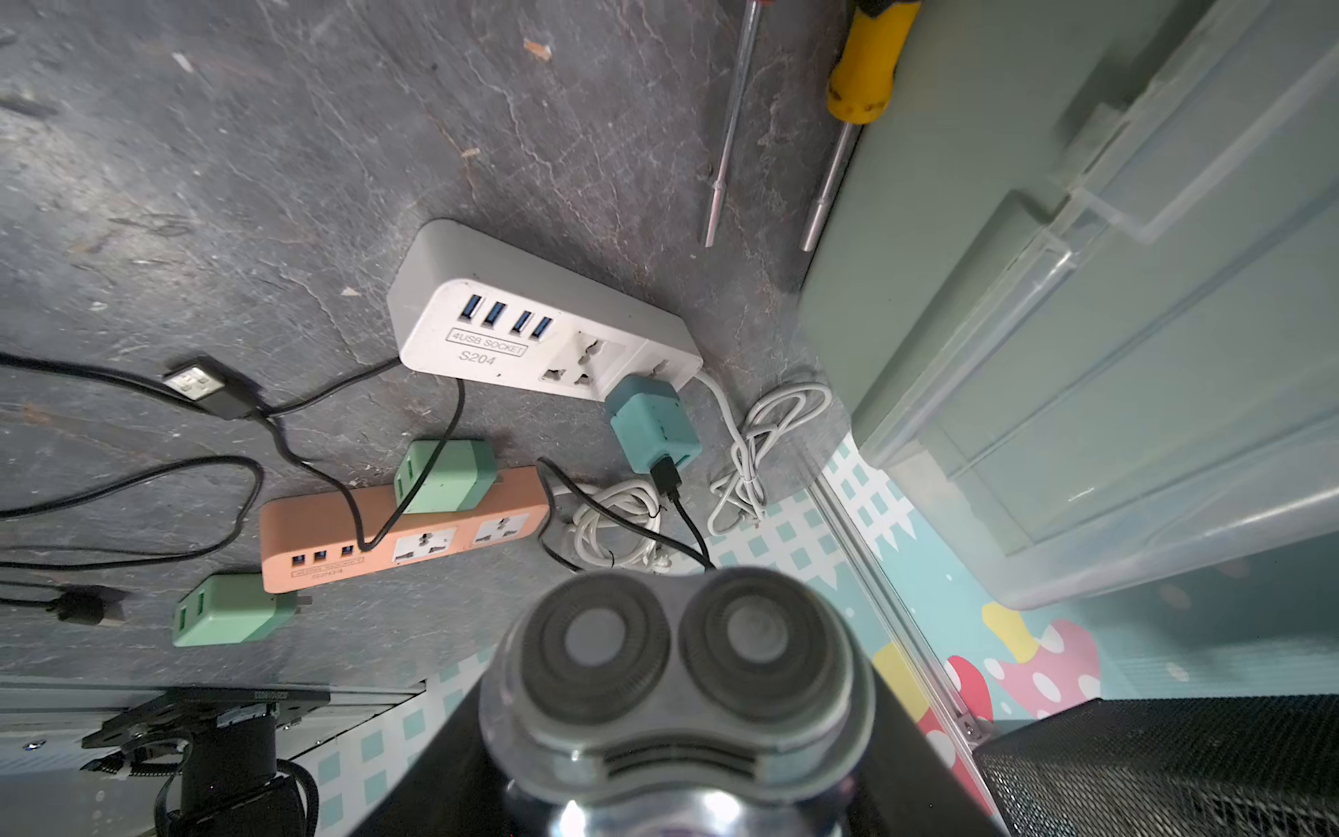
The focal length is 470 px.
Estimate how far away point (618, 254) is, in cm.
23.0
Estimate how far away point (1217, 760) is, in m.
0.26
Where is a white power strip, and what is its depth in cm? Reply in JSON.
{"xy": [495, 318], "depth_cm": 18.6}
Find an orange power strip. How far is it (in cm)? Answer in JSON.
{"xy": [309, 550], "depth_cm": 25.0}
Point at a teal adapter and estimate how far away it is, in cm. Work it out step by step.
Position in the image: (648, 416)
Edge pixels: (629, 376), (666, 457)
Span in pixels = sqrt((666 - 629)^2 + (457 - 376)^2) = 89 px
Physical span ≈ 4.7 cm
Depth = focal length * physical span / span in pixels = 470 * 4.7 / 89 = 24.8 cm
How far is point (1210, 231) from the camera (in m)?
0.12
